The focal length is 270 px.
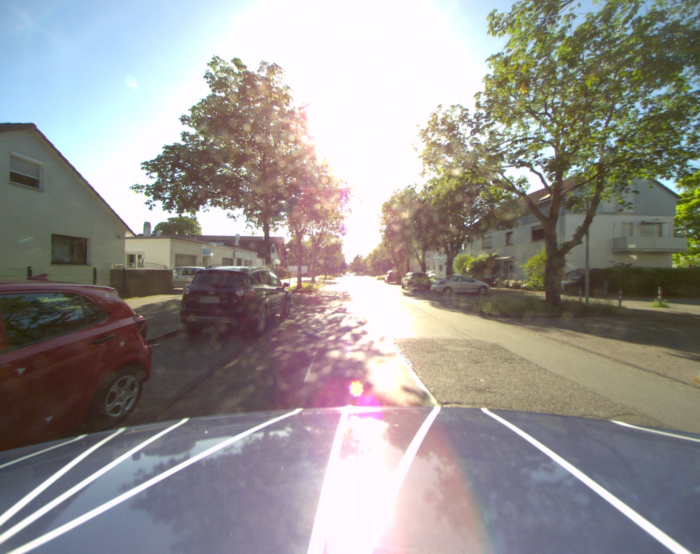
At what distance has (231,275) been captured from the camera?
625 cm

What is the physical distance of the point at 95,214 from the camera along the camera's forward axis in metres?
12.4

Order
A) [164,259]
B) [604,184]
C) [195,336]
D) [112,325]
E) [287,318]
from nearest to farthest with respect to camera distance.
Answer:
1. [112,325]
2. [195,336]
3. [287,318]
4. [604,184]
5. [164,259]

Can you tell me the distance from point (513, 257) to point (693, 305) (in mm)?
13132

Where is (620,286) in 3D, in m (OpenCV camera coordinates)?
(16.88, 0.58, 17.02)

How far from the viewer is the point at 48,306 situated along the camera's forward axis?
88.9 inches

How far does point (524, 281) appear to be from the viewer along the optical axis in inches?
919

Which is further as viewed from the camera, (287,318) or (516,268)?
(516,268)

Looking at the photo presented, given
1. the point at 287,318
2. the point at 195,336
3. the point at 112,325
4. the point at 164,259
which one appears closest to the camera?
the point at 112,325

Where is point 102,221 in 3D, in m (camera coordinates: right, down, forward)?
(-11.94, -2.64, 12.70)

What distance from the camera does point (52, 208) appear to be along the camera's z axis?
1054 cm

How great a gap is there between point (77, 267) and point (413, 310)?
15.0m

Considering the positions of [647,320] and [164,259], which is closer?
[647,320]

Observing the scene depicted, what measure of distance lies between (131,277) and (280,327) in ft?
25.7

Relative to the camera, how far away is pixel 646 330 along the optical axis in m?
8.17

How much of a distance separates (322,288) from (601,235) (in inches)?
890

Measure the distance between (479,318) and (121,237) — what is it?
17.6 m

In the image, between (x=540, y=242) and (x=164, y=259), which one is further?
(x=540, y=242)

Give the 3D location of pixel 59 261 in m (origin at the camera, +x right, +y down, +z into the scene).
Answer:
(-12.52, -0.67, 11.38)

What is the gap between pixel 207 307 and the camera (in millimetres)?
5758

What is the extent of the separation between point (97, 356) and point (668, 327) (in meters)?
13.4

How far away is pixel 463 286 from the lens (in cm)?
1789

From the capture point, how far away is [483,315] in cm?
1017
